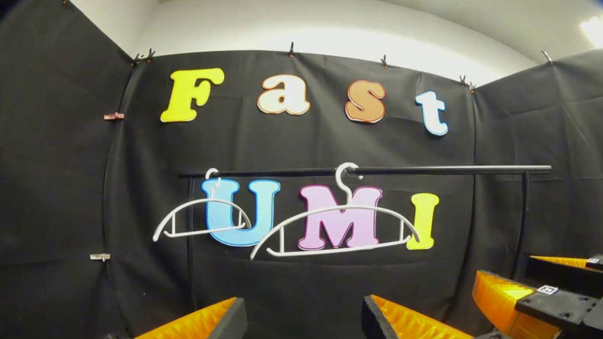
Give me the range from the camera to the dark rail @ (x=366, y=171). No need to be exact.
463 millimetres

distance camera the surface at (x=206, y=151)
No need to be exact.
1014 millimetres

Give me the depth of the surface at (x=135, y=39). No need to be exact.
1447 millimetres

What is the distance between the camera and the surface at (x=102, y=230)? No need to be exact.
841 millimetres

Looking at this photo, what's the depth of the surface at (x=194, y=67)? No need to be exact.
1083 millimetres

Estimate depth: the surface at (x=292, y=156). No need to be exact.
1041 millimetres

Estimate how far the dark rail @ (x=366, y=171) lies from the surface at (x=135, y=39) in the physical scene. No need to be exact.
2232 millimetres

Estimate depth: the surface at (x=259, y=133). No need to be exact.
1047 millimetres

